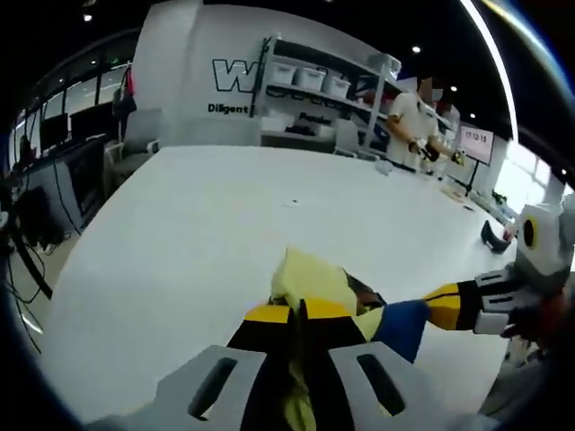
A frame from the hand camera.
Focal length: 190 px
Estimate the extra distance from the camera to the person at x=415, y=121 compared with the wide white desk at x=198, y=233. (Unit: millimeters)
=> 846 mm
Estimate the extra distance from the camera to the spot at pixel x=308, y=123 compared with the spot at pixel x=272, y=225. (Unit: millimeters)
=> 2257 mm
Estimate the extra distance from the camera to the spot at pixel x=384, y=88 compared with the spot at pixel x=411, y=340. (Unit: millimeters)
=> 2152 mm
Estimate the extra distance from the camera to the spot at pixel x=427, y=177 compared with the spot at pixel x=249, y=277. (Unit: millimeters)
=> 1144 mm
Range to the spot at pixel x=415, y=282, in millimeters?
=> 276 mm
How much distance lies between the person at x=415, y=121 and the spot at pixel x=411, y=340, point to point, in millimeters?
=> 1606 mm
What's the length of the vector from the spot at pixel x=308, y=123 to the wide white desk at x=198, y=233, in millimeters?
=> 2742 mm
